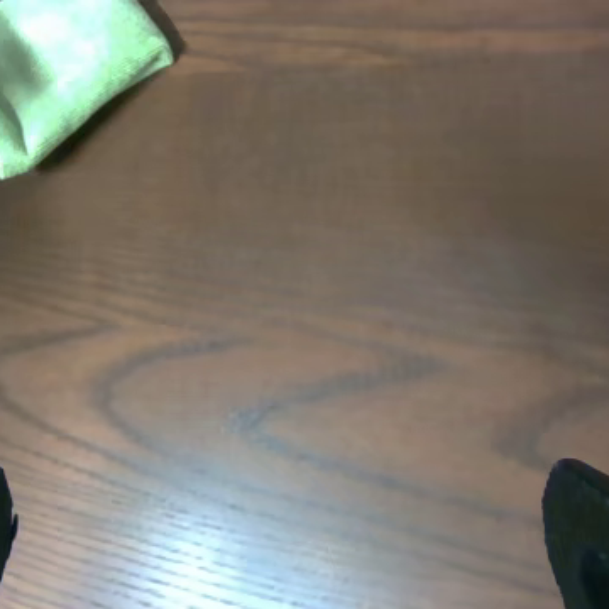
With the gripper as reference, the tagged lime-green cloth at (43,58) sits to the left.
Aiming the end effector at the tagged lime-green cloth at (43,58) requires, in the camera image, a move up.
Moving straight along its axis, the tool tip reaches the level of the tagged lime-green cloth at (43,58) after 32.9 centimeters.
